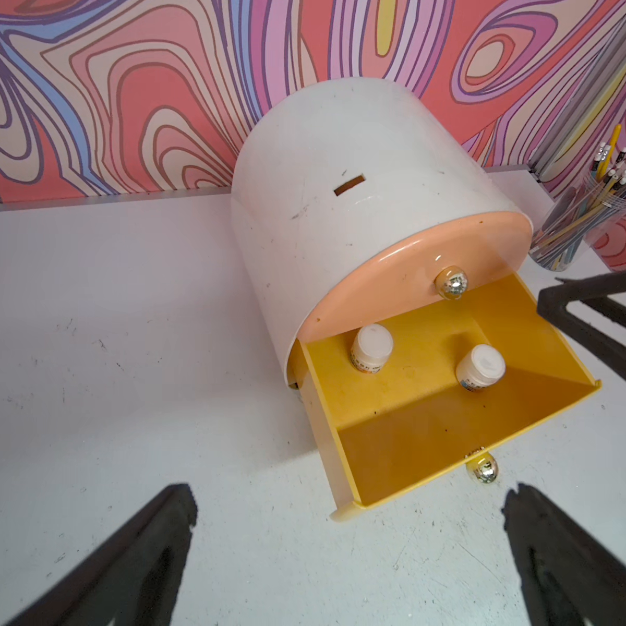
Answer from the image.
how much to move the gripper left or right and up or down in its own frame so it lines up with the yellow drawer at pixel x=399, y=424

44mm right, 131mm down

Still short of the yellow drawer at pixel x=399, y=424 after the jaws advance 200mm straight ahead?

no

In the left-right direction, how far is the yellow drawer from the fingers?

44mm right

